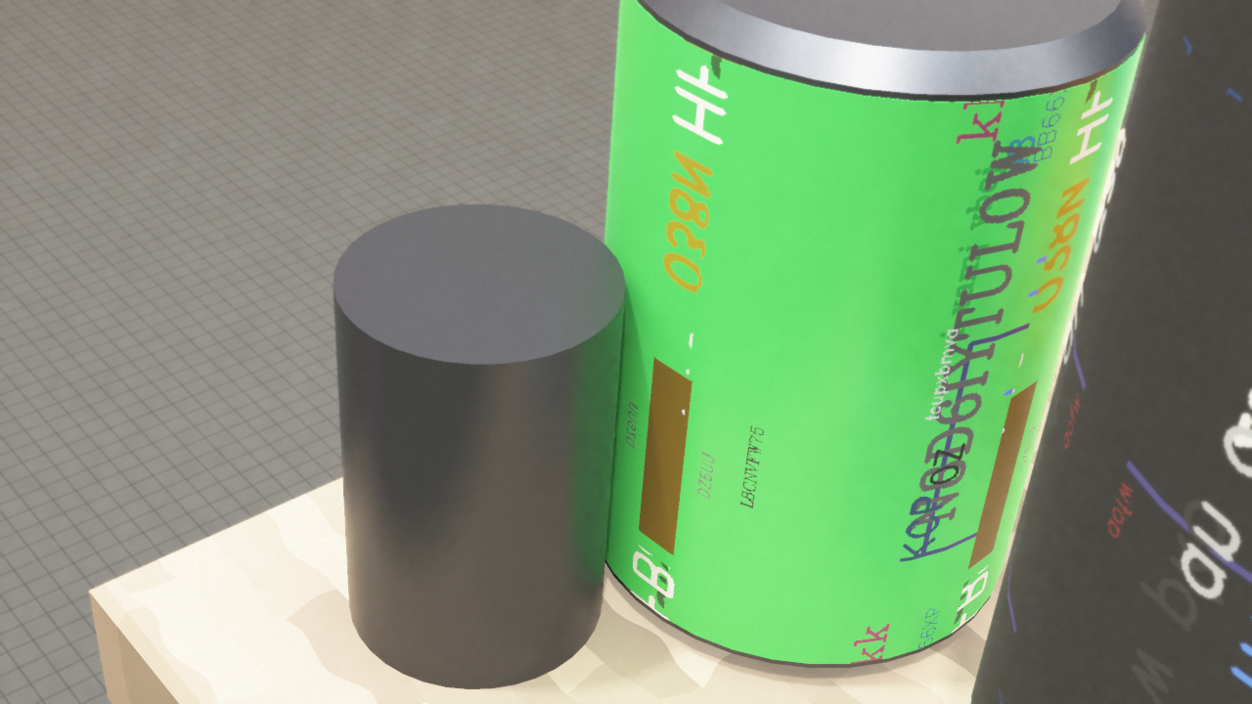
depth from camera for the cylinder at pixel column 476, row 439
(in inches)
9.0 in
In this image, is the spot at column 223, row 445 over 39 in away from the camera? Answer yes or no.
yes
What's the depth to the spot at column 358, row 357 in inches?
9.0 in
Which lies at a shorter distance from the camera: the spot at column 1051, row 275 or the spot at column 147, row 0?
the spot at column 1051, row 275
